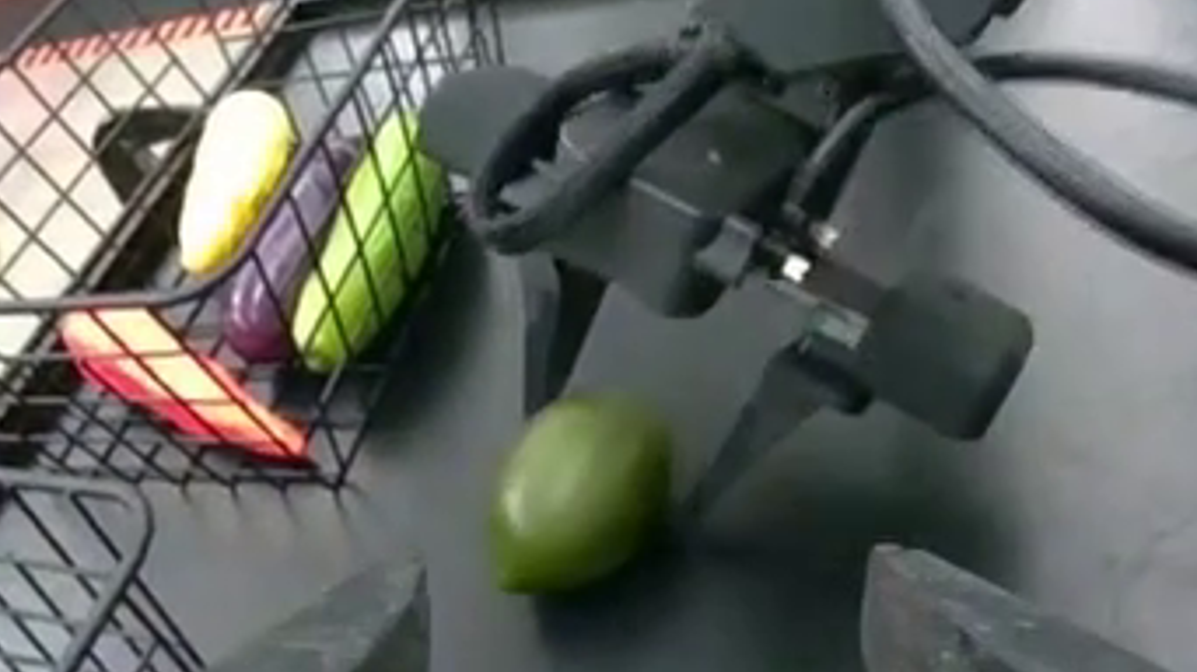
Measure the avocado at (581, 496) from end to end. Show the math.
Actual size ≈ 6.1 cm
Opposite edges: (581, 397), (581, 586)
Apparent size = 586 - 397 = 189 px
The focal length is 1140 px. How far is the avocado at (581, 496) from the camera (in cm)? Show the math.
Depth = focal length × actual size / apparent size = 1140 × 6.1 / 189 = 36.8 cm
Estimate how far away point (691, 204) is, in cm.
26.1
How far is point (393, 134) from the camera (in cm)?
51.0
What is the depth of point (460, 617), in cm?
38.0
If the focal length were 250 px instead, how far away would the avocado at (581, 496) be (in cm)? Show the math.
Depth = focal length × actual size / apparent size = 250 × 6.1 / 189 = 8.1 cm
